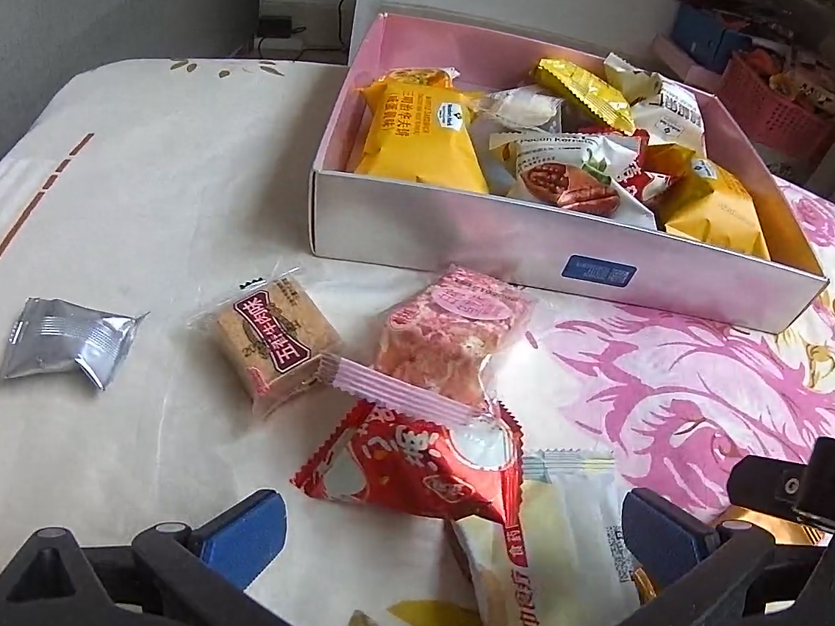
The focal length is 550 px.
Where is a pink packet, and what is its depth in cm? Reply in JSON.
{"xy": [450, 330], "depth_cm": 16.6}
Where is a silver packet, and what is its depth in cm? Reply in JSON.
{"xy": [67, 342], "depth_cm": 16.6}
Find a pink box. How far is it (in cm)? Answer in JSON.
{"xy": [678, 268], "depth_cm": 22.9}
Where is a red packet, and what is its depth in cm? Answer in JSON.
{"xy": [414, 463], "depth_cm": 15.0}
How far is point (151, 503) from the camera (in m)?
0.159
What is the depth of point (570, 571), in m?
0.160
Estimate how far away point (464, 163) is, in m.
0.235
